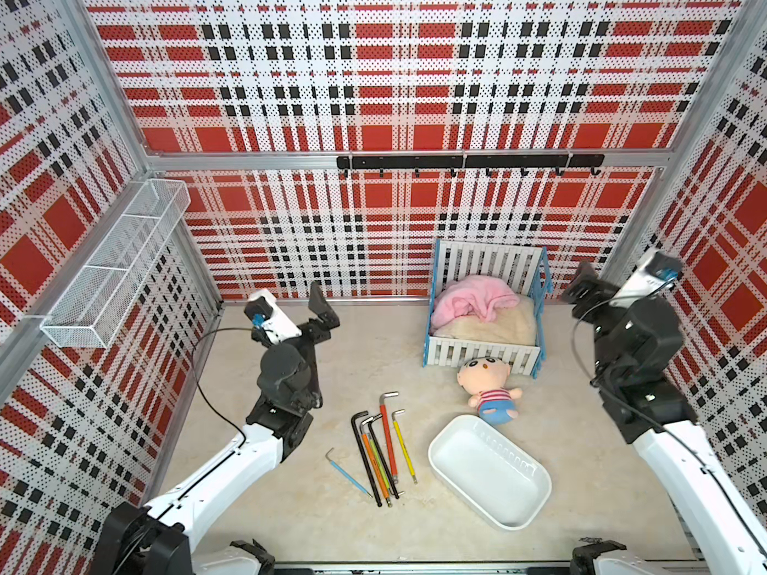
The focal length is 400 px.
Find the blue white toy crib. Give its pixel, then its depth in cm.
(484, 308), 101.3 cm
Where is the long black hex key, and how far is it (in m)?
(353, 420), 0.973 m
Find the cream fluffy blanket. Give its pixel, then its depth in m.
(515, 323), 1.063 m
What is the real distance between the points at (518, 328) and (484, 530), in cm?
50.0
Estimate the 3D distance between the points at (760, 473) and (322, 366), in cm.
94.1
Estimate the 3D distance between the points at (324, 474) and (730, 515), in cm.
70.8
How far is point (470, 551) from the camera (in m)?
0.793
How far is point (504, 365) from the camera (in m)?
1.004
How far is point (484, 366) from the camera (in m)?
0.959
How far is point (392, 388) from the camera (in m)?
1.035
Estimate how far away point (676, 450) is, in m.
0.460
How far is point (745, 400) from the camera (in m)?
0.759
